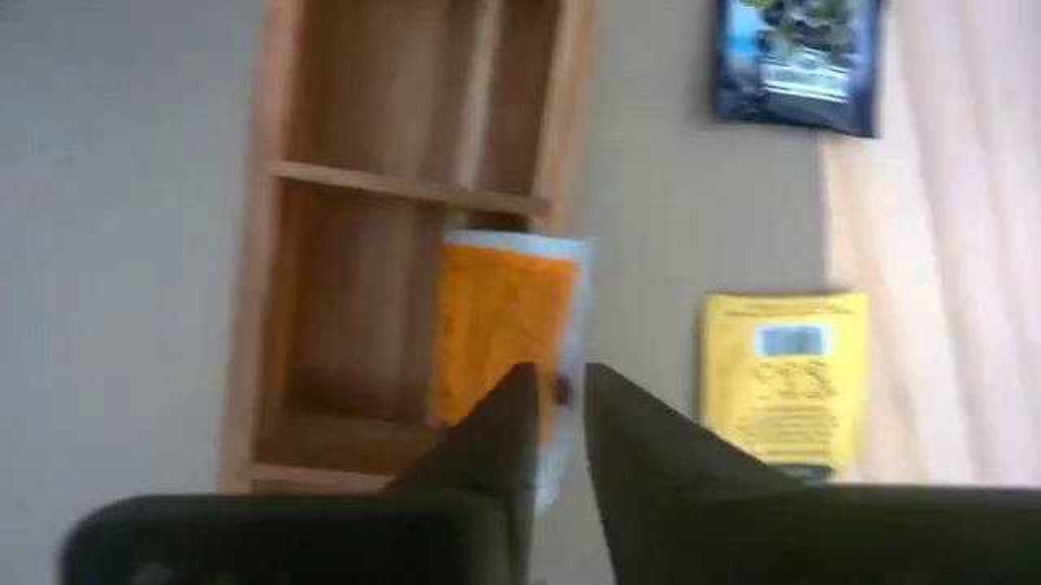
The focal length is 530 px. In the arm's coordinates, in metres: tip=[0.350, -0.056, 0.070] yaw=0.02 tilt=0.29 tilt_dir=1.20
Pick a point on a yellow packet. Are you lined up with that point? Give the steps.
Yellow packet: at (786, 342)
Where the gripper would land: (566, 382)
Offset right in the picture ~ 0.098 m
Offset up in the picture ~ -0.007 m (as if seen from straight overhead; perspective puts the point's pixel above the landing spot)
Picture right, in the arm's axes = (cos(yaw), sin(yaw)) = (cos(0.02), sin(0.02)) = (1.000, 0.020)
Picture up, in the arm's axes = (-sin(yaw), cos(yaw)) = (-0.020, 1.000)
Move = offset right * picture right + offset up * picture up = 0.098 * (1.000, 0.020) + (-0.007) * (-0.020, 1.000) = (0.098, -0.005) m
Goal = tip + move = (0.350, -0.056) + (0.098, -0.005) = (0.448, -0.061) m
Length of the move = sqrt(0.098**2 + (-0.005)**2) = 0.098 m
Lined up (within 0.02 m)? 0.098 >= 0.02, so no
